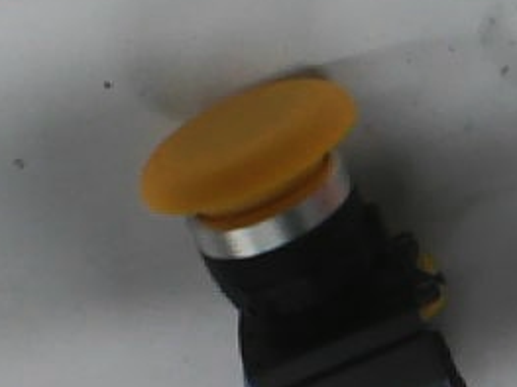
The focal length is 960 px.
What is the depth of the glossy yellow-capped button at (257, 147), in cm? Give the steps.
Actual span ≈ 3.7 cm
Endpoints: (143, 191), (356, 111)
Span in the image = √((356 - 143)² + (191 - 111)²) = 228 px
Distance from the camera = focal length · actual span / span in the image = 960 · 3.7 / 228 = 15.6 cm
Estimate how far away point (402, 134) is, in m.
0.182
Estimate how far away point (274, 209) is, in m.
0.152
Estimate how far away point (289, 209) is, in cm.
15.1
